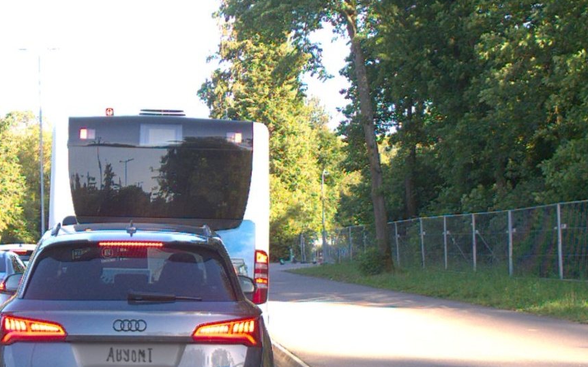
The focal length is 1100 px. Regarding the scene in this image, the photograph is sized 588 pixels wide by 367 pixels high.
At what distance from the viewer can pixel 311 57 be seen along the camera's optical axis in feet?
137

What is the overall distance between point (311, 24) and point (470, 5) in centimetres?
564

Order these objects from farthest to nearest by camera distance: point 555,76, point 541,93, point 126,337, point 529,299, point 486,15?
point 486,15, point 541,93, point 555,76, point 529,299, point 126,337

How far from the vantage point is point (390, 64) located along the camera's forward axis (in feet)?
148

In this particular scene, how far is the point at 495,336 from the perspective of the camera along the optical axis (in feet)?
50.4

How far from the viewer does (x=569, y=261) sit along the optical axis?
30.6m

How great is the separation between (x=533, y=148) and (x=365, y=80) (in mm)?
13408

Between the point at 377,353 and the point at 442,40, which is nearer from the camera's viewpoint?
the point at 377,353

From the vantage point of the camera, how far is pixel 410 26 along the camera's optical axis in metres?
42.4

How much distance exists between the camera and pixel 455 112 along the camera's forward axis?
40.4m

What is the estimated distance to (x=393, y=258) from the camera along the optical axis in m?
47.2

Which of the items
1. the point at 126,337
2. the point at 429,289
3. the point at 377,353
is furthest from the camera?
the point at 429,289

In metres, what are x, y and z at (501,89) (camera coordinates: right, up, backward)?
(5.40, 2.34, -30.02)

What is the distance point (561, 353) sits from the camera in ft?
43.4

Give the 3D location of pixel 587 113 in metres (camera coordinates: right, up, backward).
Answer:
(7.49, 1.69, -29.52)

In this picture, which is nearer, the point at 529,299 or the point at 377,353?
the point at 377,353

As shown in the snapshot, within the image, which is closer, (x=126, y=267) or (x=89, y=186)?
(x=126, y=267)

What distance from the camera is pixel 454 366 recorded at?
1215 centimetres

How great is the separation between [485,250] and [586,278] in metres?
15.6

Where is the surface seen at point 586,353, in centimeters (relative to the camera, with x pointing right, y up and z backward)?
(334, -187, -1307)

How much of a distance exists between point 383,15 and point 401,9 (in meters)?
6.93

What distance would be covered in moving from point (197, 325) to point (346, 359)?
6.80 m

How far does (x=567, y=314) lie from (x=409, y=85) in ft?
84.3
